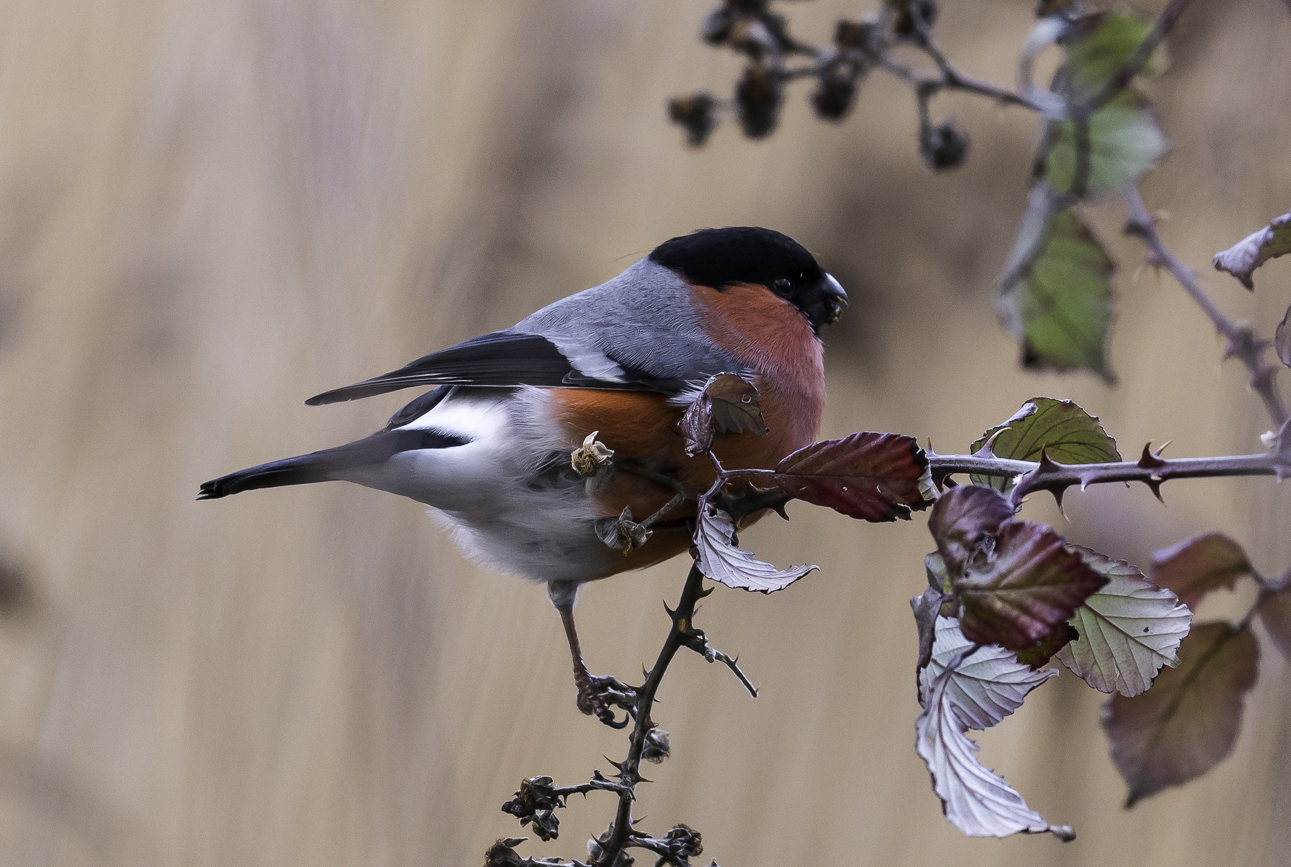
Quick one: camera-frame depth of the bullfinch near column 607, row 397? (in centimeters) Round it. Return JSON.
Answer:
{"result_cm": 30}
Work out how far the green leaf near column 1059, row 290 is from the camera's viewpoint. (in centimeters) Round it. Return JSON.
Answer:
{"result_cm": 25}
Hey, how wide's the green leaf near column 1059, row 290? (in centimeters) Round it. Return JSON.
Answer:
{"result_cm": 2}
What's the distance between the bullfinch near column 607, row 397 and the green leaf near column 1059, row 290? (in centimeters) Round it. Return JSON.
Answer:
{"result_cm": 10}
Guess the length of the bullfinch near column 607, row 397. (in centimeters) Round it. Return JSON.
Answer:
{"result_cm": 16}
